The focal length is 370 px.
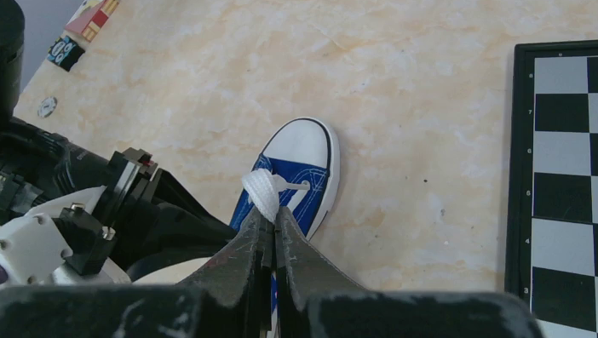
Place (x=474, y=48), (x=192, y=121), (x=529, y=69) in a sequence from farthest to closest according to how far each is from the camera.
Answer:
(x=192, y=121)
(x=474, y=48)
(x=529, y=69)

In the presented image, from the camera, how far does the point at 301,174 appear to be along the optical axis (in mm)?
327

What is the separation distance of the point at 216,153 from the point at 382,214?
20.5cm

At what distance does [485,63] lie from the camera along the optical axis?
0.36m

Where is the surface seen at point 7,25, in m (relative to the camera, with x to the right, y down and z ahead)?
(-0.122, -0.060, 0.146)

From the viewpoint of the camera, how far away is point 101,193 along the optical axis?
7.06 inches

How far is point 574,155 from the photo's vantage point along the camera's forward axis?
287 mm

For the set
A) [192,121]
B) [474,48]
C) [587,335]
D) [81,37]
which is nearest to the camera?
[587,335]

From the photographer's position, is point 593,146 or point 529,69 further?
point 529,69

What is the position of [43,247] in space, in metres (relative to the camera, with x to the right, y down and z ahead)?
(-0.086, 0.026, 0.119)

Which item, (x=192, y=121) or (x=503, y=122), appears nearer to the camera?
(x=503, y=122)

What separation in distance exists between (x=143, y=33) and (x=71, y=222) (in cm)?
53.0

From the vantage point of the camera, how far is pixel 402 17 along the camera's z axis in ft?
1.36

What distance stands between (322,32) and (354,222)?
0.785 feet

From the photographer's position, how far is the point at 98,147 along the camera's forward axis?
20.12 inches

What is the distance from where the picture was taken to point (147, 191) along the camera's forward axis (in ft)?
0.64

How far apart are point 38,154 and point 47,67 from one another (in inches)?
22.83

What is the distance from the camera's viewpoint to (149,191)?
19.5 centimetres

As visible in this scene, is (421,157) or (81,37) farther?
(81,37)

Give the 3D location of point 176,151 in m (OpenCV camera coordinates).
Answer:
(-0.154, -0.022, 0.456)

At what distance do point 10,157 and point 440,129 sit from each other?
0.33 metres

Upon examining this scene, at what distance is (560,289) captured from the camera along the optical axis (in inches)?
10.20

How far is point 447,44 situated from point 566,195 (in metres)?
0.19
